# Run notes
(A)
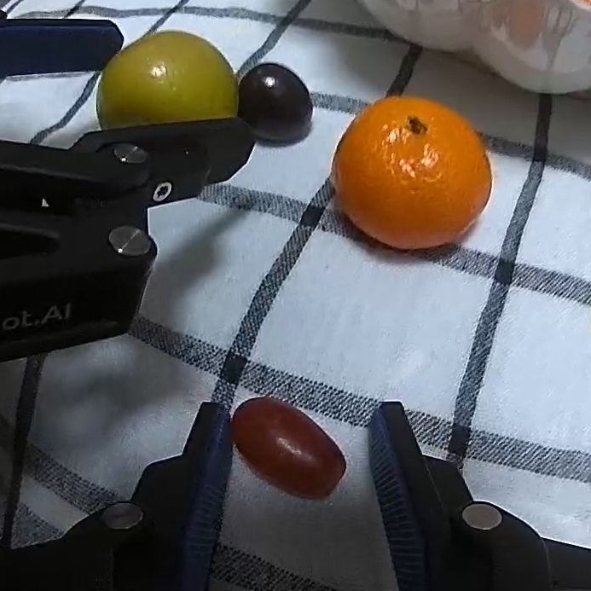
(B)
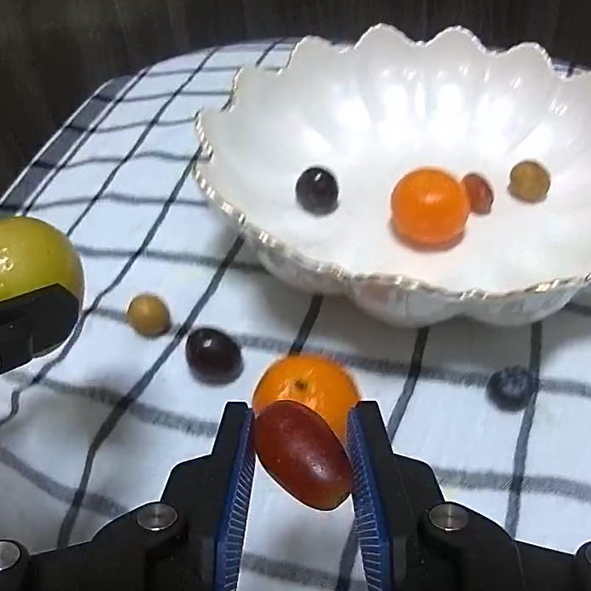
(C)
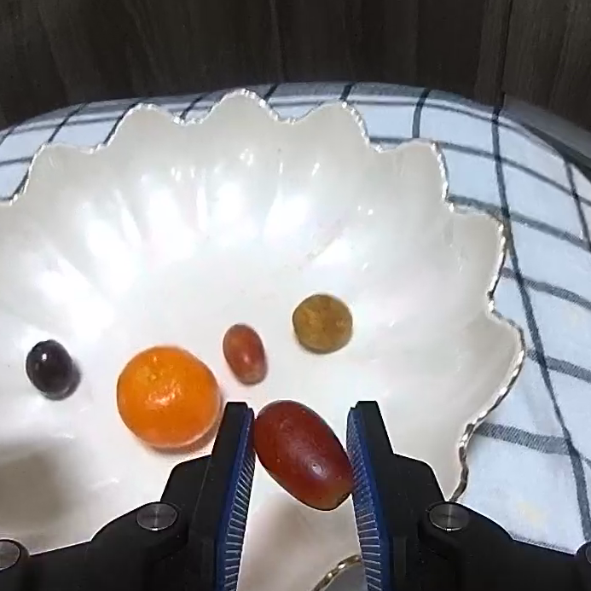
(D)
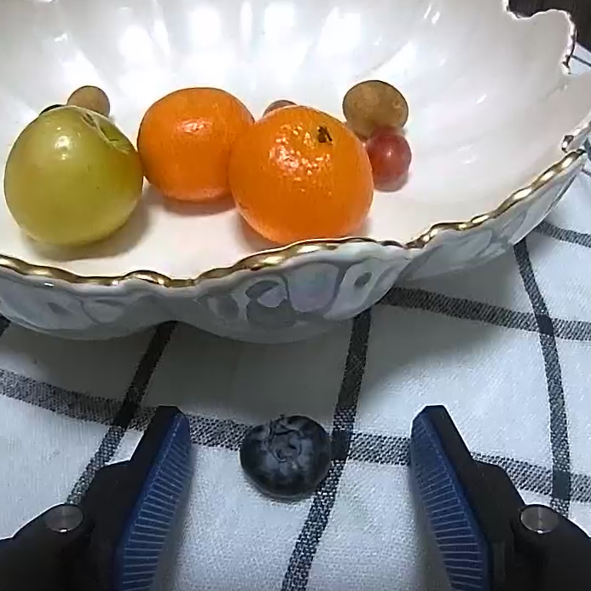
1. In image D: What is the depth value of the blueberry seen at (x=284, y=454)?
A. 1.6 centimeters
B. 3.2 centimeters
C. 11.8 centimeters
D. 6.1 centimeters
C
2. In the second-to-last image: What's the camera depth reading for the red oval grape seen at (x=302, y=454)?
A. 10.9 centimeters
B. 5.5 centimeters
A
